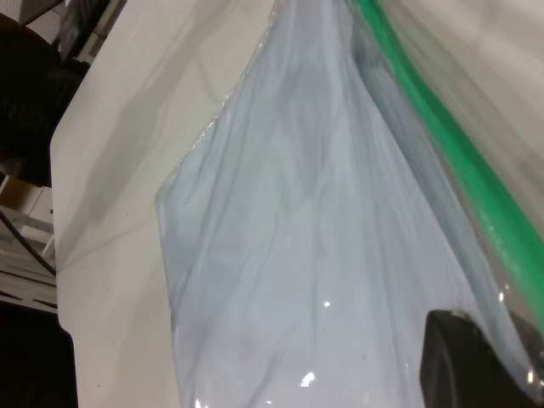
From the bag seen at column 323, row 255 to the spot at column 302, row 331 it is 0.034 meters.
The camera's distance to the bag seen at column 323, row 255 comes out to 0.223 meters.
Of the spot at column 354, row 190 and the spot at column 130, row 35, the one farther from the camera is the spot at column 130, row 35.
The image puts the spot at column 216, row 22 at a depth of 0.450 meters.
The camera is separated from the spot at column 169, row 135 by 0.448 meters.
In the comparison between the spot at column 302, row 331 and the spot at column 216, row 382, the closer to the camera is the spot at column 302, row 331.
